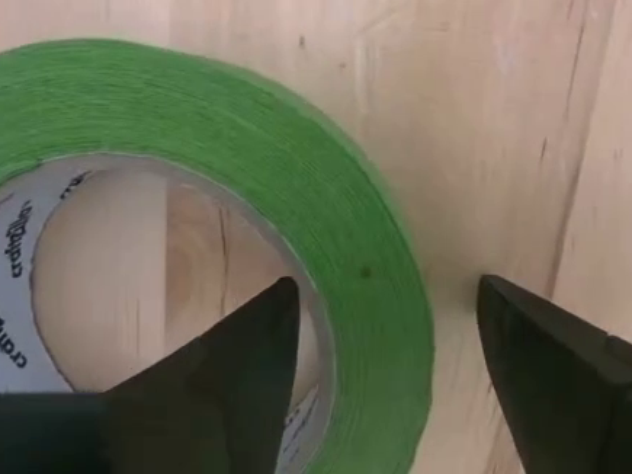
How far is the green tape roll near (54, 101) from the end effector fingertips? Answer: About 78 millimeters.
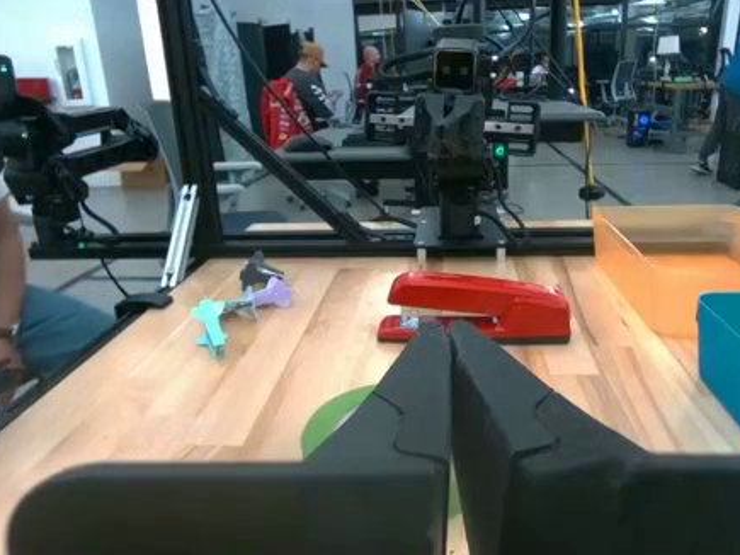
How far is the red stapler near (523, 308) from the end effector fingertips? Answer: About 420 millimeters.
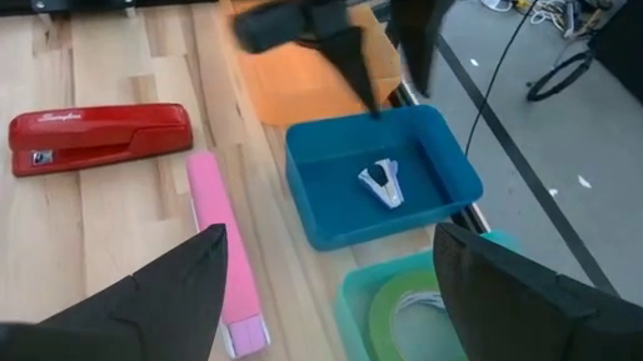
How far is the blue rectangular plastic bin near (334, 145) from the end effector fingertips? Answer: About 363 millimeters.
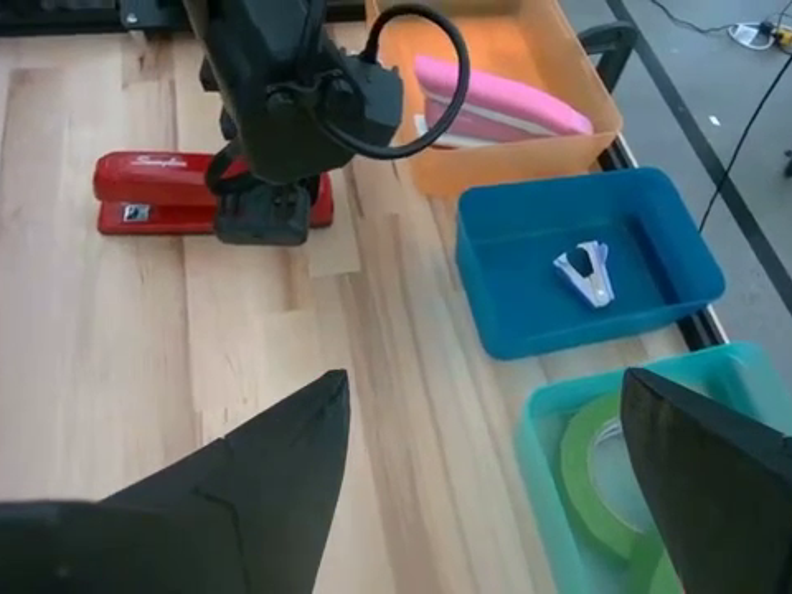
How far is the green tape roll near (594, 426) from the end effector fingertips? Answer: About 293 millimeters.
